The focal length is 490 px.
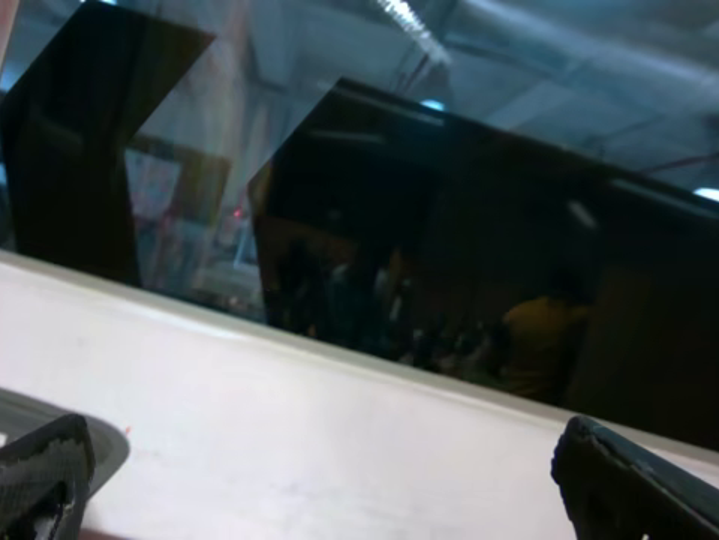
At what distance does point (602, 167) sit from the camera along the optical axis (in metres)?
0.824

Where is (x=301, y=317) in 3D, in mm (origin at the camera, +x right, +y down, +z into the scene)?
(-95, 77, 788)

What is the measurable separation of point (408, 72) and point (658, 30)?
0.404 metres

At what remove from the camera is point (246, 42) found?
74.1cm

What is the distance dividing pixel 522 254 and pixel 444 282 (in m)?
0.137

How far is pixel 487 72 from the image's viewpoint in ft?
2.592

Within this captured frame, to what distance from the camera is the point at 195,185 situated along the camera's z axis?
2.462 feet

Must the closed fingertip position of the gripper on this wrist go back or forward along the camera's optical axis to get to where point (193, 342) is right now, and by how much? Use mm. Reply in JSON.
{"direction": "forward", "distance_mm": 646}

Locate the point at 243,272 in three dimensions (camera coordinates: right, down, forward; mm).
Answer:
(-188, 4, 771)

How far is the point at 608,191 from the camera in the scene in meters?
0.829

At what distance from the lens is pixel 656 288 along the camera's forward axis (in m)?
0.853

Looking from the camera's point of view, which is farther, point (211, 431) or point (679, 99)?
point (679, 99)

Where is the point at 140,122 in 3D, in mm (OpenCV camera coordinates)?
(-342, -230, 730)

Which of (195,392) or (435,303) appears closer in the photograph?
(195,392)

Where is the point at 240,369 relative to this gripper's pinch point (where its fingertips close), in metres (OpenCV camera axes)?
(-0.180, 0.123, 0.658)

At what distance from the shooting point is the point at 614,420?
0.863 metres

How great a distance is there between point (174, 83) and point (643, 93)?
74.9 cm

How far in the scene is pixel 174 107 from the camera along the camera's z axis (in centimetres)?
73.6

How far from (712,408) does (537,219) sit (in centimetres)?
45.7

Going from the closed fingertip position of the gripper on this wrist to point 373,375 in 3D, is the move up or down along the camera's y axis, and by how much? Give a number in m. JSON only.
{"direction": "down", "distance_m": 0.135}

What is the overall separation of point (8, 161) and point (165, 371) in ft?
1.333

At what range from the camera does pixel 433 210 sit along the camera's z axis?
0.801m

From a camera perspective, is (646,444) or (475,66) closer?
(475,66)

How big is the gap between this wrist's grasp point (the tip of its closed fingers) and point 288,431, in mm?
714

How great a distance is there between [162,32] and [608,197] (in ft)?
2.494
